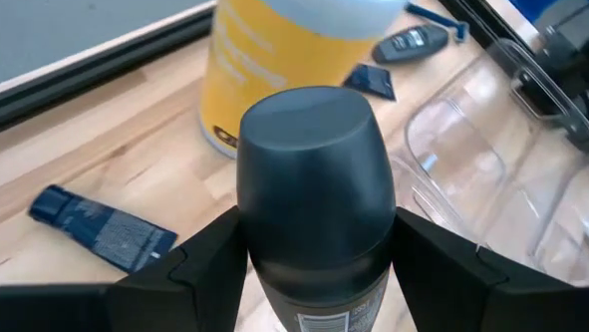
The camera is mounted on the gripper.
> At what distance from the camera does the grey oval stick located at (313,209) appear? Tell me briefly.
76 millimeters from the camera.
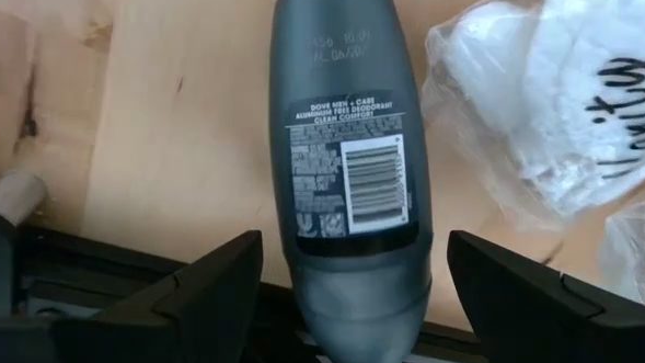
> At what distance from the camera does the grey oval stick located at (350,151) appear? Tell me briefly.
84 millimeters from the camera.
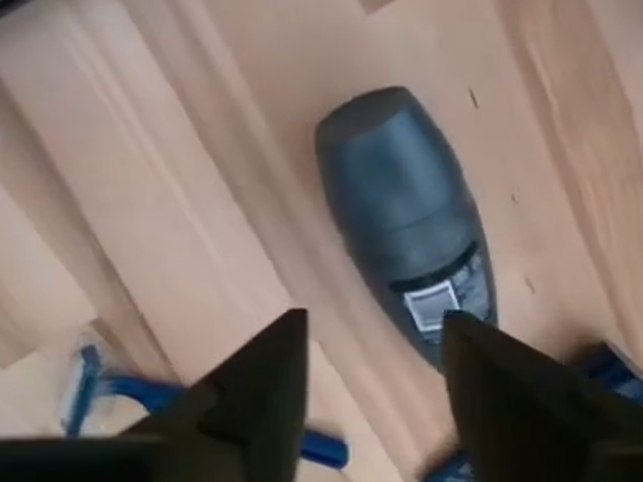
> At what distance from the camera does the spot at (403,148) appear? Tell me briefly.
151 millimeters from the camera.
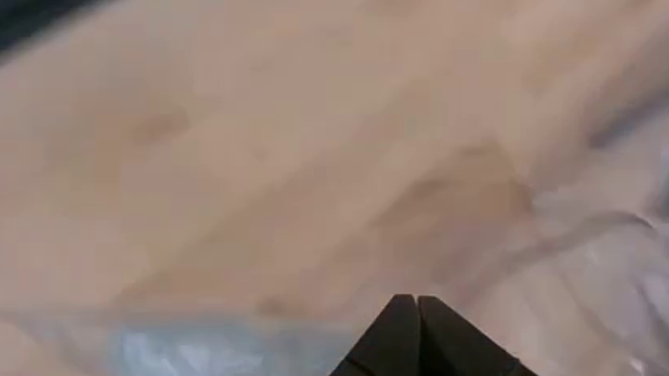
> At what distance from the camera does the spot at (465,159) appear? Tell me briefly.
291 millimeters from the camera.
